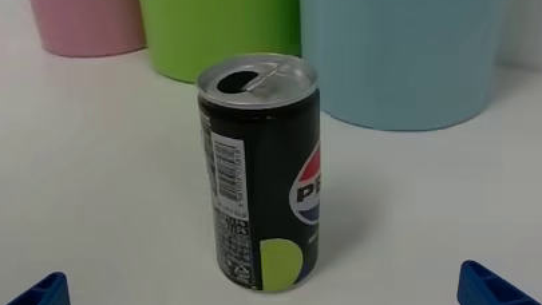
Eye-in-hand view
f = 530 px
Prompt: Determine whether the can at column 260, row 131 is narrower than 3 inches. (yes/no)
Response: Yes

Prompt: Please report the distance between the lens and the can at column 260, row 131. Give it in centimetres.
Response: Approximately 20.9 centimetres

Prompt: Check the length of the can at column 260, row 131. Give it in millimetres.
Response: Approximately 112 millimetres

